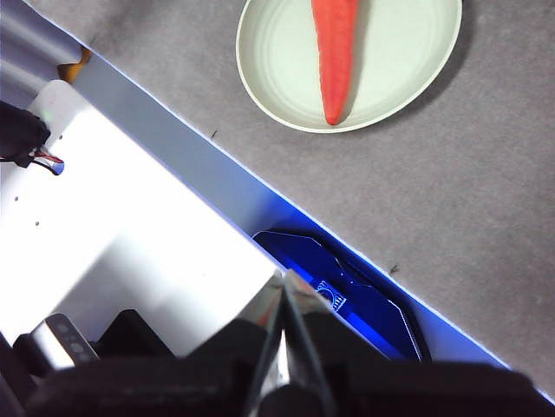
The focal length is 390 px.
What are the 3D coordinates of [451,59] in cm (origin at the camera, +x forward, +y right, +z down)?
(33.4, 14.2, -12.5)

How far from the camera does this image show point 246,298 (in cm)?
35.5

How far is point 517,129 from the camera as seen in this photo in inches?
12.09

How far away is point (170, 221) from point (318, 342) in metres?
0.333

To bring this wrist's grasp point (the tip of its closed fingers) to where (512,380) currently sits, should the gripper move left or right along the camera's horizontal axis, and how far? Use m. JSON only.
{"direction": "right", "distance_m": 0.033}

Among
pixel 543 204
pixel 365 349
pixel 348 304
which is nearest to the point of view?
pixel 365 349

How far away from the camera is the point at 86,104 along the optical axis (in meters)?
0.463

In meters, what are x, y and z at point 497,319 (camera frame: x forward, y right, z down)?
(0.289, 0.156, 0.082)

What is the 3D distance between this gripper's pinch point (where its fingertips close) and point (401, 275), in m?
0.207

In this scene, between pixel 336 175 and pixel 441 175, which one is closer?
pixel 441 175

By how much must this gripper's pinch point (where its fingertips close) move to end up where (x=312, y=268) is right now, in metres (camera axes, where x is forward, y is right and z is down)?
(0.854, 0.071, 0.130)

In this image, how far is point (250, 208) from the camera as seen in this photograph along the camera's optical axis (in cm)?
123.2

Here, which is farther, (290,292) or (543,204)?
(543,204)

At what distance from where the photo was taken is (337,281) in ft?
3.164

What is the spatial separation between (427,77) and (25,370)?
0.419 m

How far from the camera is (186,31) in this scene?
0.434 metres

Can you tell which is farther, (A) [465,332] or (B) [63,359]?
(B) [63,359]

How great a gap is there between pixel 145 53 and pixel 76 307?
29.0 cm

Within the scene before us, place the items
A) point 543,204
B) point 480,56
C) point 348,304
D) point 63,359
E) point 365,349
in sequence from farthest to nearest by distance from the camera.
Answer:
1. point 348,304
2. point 63,359
3. point 480,56
4. point 543,204
5. point 365,349

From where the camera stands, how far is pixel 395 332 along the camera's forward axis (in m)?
0.875

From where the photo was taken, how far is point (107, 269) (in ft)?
1.356

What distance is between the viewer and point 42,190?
18.26 inches

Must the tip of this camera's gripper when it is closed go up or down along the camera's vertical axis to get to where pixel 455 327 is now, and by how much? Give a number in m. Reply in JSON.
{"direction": "down", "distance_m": 0.065}

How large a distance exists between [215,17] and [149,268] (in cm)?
27.4

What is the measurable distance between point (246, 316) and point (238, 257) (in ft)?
0.883

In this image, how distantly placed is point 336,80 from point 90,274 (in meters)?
0.320

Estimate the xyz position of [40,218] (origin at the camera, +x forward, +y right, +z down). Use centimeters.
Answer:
(45.7, -28.4, 1.3)
